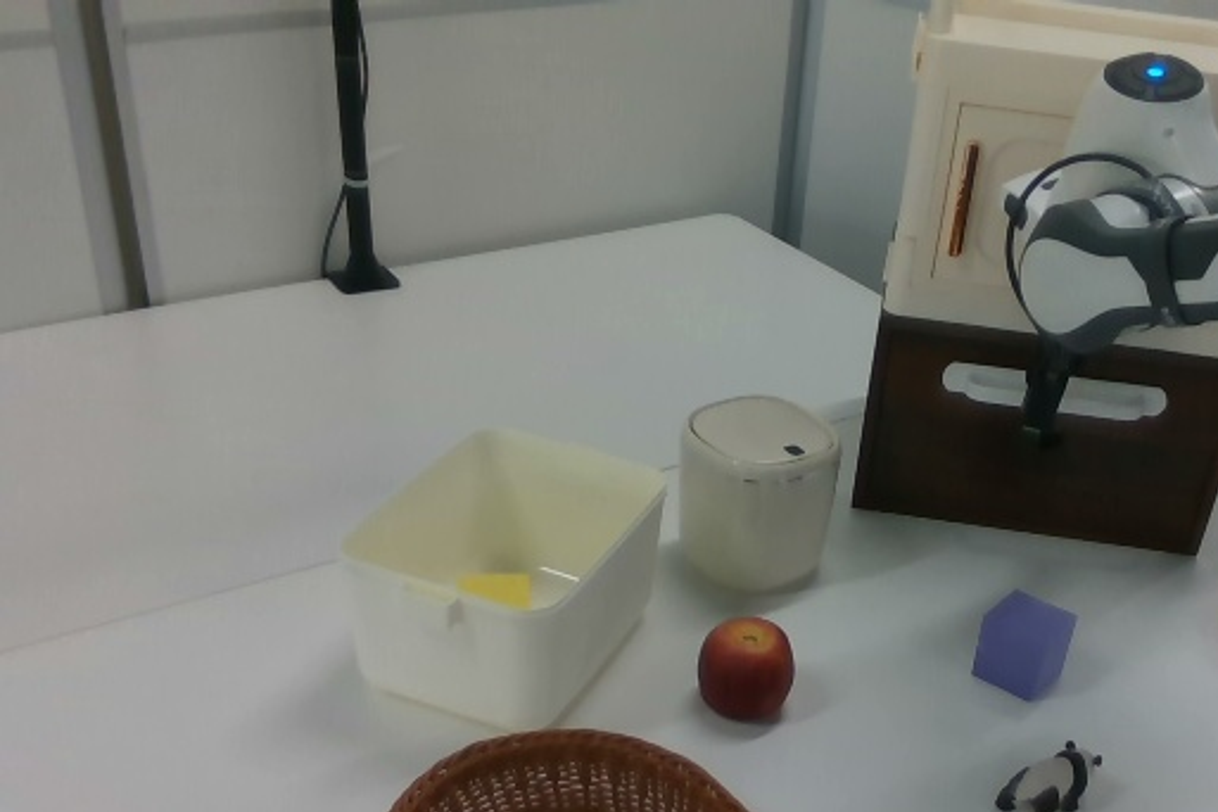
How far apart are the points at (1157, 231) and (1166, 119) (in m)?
0.13
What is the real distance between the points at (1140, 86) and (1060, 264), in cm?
14.2
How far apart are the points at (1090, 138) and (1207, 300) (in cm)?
20.5
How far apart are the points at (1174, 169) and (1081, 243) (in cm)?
10.5
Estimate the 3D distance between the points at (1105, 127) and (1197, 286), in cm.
18.9
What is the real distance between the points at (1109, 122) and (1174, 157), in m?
0.05
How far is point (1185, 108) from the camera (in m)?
0.98
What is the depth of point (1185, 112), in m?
0.98
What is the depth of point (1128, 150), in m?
1.00
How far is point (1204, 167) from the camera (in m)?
0.98
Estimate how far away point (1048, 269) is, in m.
0.97
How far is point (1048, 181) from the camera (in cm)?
114.8
